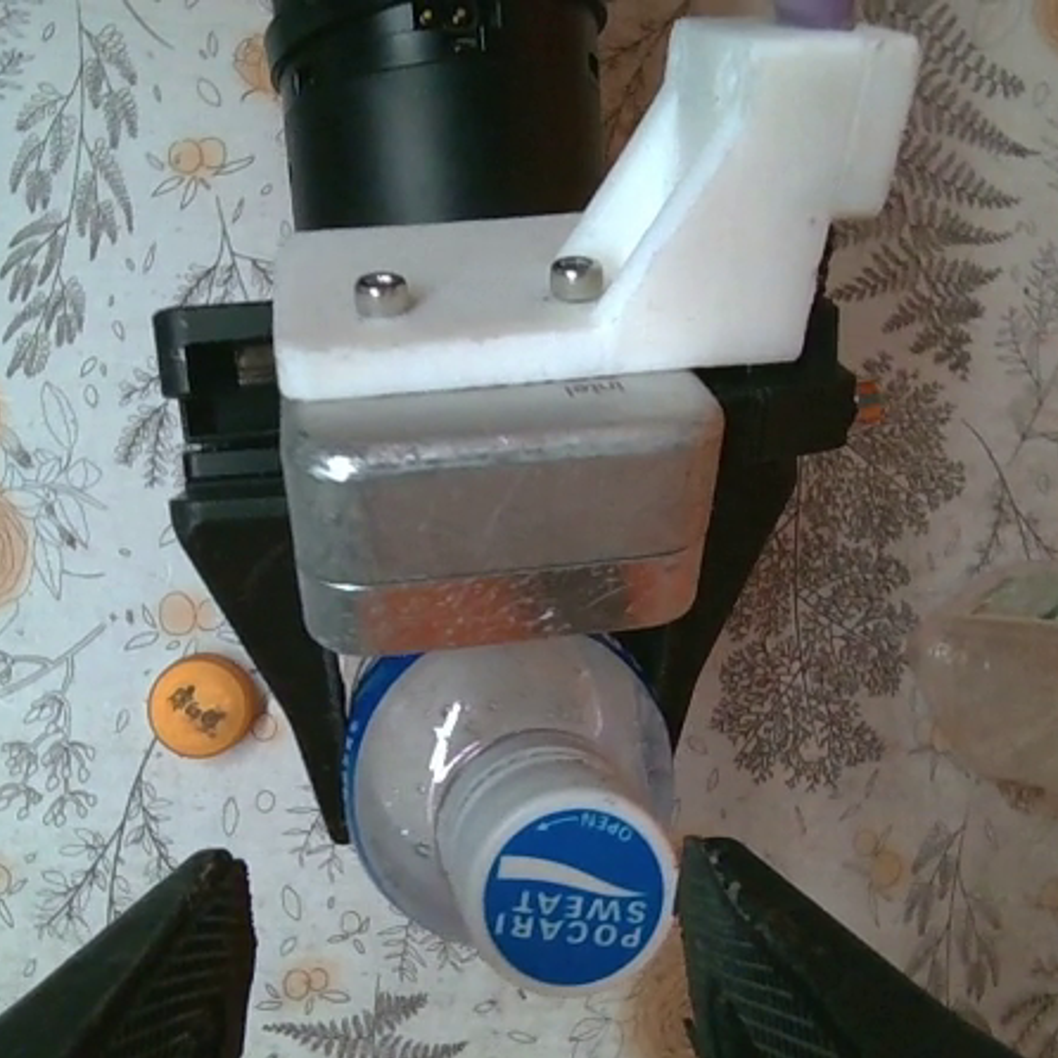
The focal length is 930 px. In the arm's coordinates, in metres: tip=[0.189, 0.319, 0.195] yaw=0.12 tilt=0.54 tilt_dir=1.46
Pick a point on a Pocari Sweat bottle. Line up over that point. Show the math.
Pocari Sweat bottle: at (508, 795)
Where the gripper would land: (427, 812)
Offset right in the image ≈ 0.010 m
Offset up in the image ≈ 0.005 m
Image right, in the arm's axes = (cos(yaw), sin(yaw)) = (cos(0.12), sin(0.12)) = (0.993, 0.120)
Image up, in the arm's axes = (-sin(yaw), cos(yaw)) = (-0.120, 0.993)
Move = offset right × image right + offset up × image up = 0.010 × (0.993, 0.120) + 0.005 × (-0.120, 0.993) = (0.009, 0.006) m
Goal = tip + move = (0.189, 0.319) + (0.009, 0.006) = (0.198, 0.325) m
Distance to move = √(0.009² + 0.006²) = 0.011 m
Lined up already (within 0.02 m)? 0.011 < 0.02, so yes
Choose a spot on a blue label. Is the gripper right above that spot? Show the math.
Blue label: at (572, 900)
Where the gripper would land: (427, 812)
Offset right in the image ≈ 0.017 m
Offset up in the image ≈ -0.009 m
Image right, in the arm's axes = (cos(yaw), sin(yaw)) = (cos(0.12), sin(0.12)) = (0.993, 0.120)
Image up, in the arm's axes = (-sin(yaw), cos(yaw)) = (-0.120, 0.993)
Move = offset right × image right + offset up × image up = 0.017 × (0.993, 0.120) + (-0.009) × (-0.120, 0.993) = (0.018, -0.007) m
Goal = tip + move = (0.189, 0.319) + (0.018, -0.007) = (0.207, 0.312) m
Distance to move = √(0.018² + (-0.007)²) = 0.019 m
Lined up (within 0.02 m)? 0.019 < 0.02, so yes
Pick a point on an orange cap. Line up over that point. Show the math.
Orange cap: at (202, 698)
Where the gripper would land: (427, 812)
Offset right in the image ≈ -0.050 m
Offset up in the image ≈ 0.008 m
Image right, in the arm's axes = (cos(yaw), sin(yaw)) = (cos(0.12), sin(0.12)) = (0.993, 0.120)
Image up, in the arm's axes = (-sin(yaw), cos(yaw)) = (-0.120, 0.993)
Move = offset right × image right + offset up × image up = -0.050 × (0.993, 0.120) + 0.008 × (-0.120, 0.993) = (-0.051, 0.002) m
Goal = tip + move = (0.189, 0.319) + (-0.051, 0.002) = (0.138, 0.321) m
Distance to move = √((-0.051)² + 0.002²) = 0.051 m
Lined up already (within 0.02 m)? 0.051 ≥ 0.02, so no
